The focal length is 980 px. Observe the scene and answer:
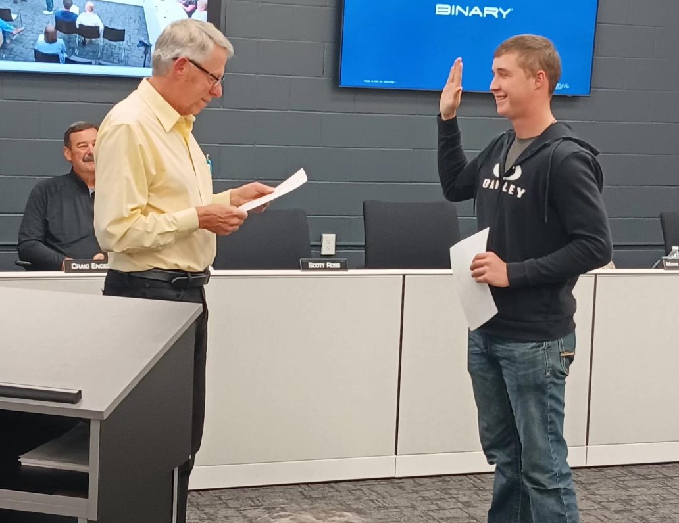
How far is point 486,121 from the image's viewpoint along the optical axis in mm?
5221

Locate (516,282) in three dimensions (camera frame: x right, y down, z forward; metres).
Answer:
(0.41, 0.05, 2.27)

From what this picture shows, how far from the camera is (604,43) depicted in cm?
532

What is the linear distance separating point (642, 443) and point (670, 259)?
2.32 ft

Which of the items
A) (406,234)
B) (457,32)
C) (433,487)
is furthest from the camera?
(457,32)

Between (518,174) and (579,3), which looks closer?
(518,174)

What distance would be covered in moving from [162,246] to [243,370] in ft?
3.20

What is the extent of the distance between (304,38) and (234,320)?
2098 mm

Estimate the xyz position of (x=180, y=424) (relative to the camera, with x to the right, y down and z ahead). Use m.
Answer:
(-0.26, 0.27, 1.61)

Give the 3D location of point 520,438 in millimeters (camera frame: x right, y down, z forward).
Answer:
(440, 432, 2386)

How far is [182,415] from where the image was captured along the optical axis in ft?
5.31

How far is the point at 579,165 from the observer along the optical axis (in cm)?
222

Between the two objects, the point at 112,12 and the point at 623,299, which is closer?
the point at 623,299

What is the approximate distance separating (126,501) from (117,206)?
1.09 metres

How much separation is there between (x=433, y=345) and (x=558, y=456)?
1.17 meters

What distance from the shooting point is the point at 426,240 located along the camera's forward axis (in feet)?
13.9

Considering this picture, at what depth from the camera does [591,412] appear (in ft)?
12.0

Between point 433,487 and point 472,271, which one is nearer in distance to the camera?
point 472,271

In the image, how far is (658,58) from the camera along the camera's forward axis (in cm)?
543

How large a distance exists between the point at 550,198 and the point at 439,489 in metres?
1.51

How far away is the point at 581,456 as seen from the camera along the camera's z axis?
12.1 ft

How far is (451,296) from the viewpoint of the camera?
350 centimetres

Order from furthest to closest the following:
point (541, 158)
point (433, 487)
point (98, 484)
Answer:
point (433, 487) → point (541, 158) → point (98, 484)
